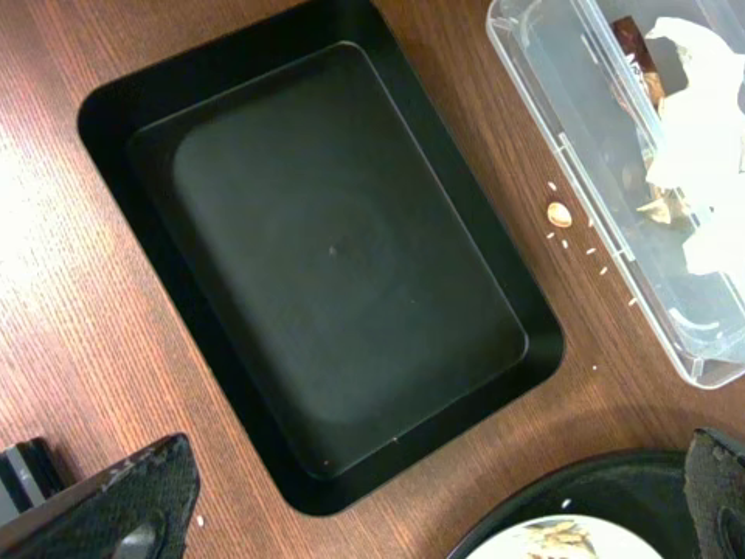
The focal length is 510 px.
(1) Going to the wrapper @ (635, 39) and then back again, does the gripper move leftward first, in the camera's view?
Solution: no
(2) If the photo were rotated 360 degrees, which side would the wrapper @ (635, 39) end up on, right or left?
Solution: right
